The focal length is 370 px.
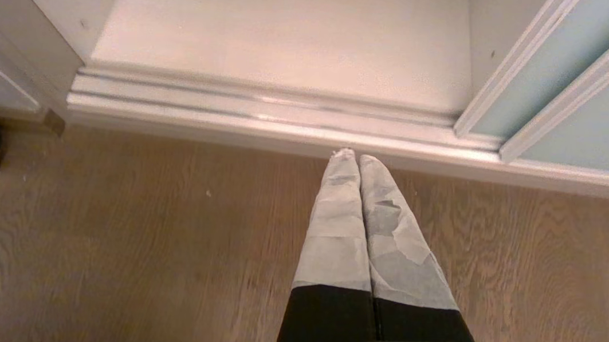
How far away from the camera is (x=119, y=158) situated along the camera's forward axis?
74.6 centimetres

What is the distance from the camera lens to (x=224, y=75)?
0.734 metres

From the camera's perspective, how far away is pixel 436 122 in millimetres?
707

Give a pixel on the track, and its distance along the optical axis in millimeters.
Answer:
(275, 113), 711 millimeters

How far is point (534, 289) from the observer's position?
26.06 inches

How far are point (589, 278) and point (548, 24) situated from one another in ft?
1.699

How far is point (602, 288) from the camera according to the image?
0.664 metres

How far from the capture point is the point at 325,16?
0.790 meters

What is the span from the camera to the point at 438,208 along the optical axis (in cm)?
71.5

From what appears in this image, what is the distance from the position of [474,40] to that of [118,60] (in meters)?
0.717

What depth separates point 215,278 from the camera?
660 mm

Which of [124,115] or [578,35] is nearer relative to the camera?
[578,35]

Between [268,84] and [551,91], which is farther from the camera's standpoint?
[268,84]

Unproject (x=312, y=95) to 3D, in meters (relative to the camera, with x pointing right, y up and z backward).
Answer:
(0.016, 0.146, -0.724)

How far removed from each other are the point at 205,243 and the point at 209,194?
9.5 cm

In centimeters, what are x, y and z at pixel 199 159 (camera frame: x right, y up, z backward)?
(-21.0, 2.1, -74.8)

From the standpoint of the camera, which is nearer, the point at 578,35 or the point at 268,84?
the point at 578,35

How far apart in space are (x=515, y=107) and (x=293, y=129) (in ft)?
1.257
